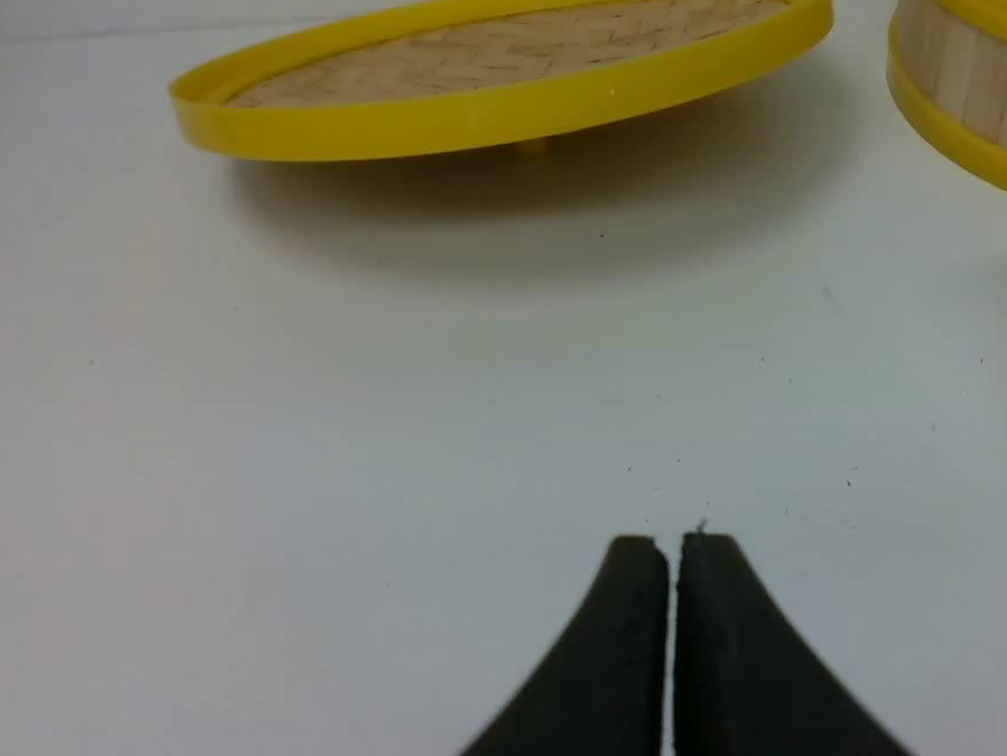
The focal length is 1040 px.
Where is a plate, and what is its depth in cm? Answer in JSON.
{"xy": [544, 45], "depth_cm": 50.0}
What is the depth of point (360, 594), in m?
0.278
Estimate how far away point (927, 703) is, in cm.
25.2
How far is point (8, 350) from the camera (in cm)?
35.9
